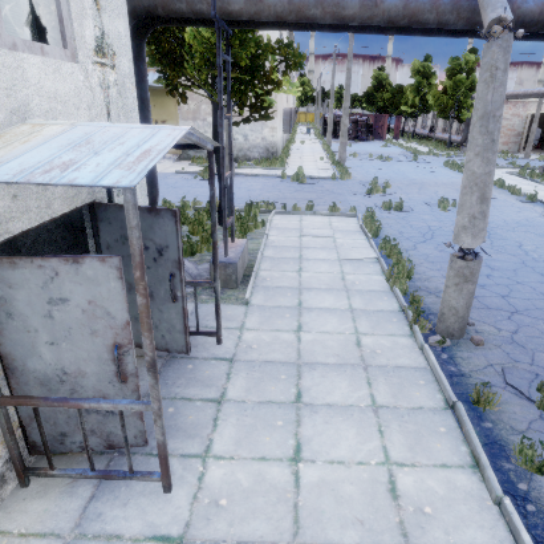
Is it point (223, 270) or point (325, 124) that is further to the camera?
point (325, 124)

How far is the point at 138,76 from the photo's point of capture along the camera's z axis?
8846 mm

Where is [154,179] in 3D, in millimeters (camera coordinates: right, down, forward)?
(-2513, -1942, 9601)

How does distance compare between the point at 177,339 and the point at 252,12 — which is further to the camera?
the point at 252,12

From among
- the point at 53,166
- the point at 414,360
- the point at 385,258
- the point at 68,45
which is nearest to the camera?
the point at 53,166

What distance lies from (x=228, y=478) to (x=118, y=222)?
358 centimetres

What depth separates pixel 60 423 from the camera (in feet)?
14.3

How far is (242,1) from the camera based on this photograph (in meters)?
7.39

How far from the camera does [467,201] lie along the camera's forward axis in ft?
21.5

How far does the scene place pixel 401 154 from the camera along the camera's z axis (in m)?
39.4

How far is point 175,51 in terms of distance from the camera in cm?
1290

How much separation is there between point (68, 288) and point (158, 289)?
7.30 ft

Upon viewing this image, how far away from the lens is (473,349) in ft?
22.2

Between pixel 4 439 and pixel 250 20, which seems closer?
pixel 4 439

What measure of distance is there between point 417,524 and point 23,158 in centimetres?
454

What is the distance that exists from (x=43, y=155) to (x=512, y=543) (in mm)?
5138

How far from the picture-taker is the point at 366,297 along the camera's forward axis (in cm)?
870

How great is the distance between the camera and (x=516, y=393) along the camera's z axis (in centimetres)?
563

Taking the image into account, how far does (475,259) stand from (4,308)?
21.0 feet

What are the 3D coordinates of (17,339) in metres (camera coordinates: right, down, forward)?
(-2.31, 0.63, 3.98)

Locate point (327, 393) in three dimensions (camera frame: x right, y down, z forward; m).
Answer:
(0.76, 1.67, 5.63)

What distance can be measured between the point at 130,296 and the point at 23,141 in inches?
112

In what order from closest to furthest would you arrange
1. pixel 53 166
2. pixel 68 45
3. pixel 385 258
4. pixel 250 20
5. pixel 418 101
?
pixel 53 166 → pixel 68 45 → pixel 250 20 → pixel 385 258 → pixel 418 101
